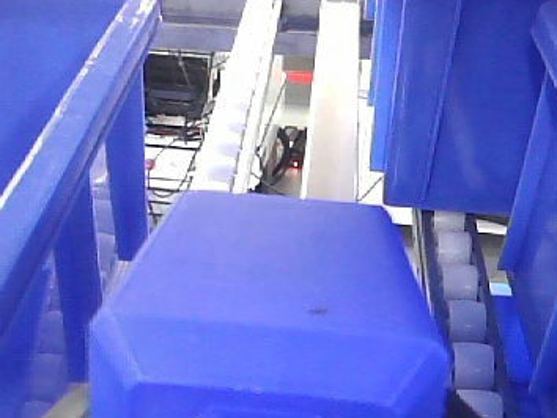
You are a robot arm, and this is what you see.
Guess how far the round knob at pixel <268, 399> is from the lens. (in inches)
3.5 in
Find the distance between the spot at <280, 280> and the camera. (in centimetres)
11.1 cm
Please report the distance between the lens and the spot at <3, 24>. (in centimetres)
43.2 cm
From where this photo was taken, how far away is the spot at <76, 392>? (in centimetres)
10.9 cm
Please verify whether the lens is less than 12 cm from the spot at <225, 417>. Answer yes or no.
Yes
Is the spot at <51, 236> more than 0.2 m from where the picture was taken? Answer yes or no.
Yes
